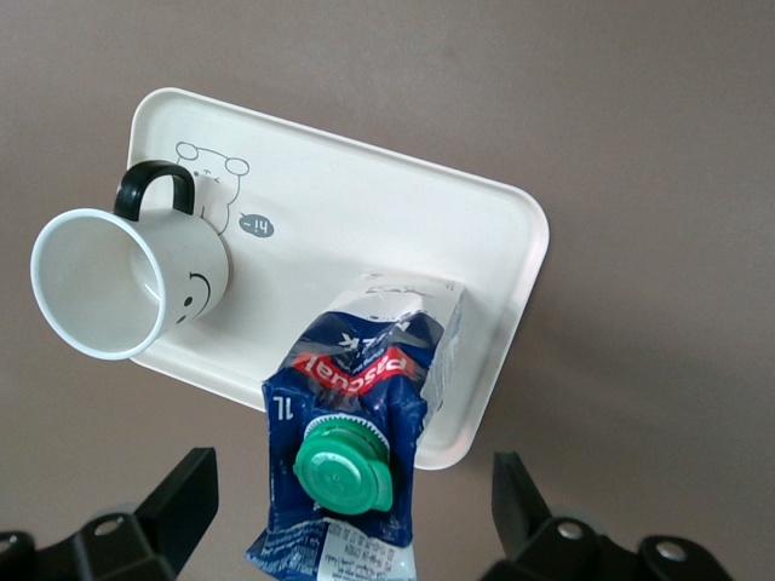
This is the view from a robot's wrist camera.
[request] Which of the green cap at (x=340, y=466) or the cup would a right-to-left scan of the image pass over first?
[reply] the green cap
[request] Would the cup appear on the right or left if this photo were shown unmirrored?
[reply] left
